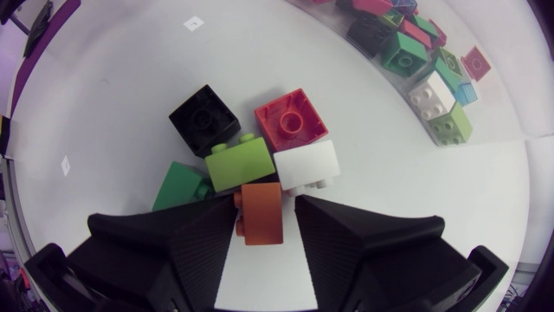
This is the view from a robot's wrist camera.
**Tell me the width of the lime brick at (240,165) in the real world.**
0.020 m.

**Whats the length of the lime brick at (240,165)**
0.031 m.

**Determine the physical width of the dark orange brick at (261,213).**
0.025 m.

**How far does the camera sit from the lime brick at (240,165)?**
0.096 m.

